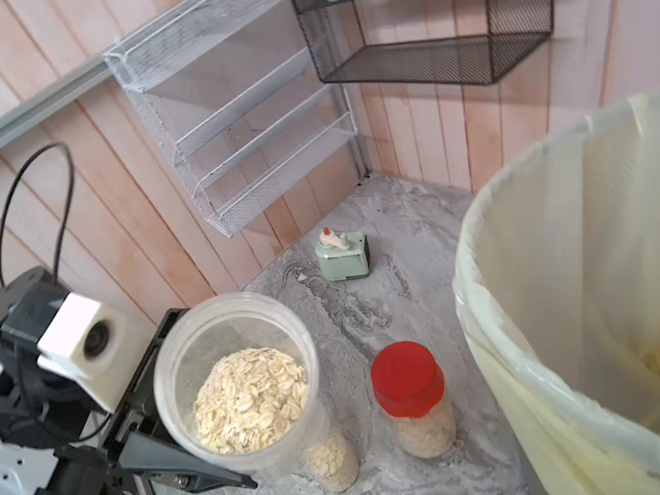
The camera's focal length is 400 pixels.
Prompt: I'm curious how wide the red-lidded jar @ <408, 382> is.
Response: approximately 6.1 cm

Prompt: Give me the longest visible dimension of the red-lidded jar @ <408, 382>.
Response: approximately 13.2 cm

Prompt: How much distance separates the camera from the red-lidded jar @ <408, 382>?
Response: approximately 38.3 cm

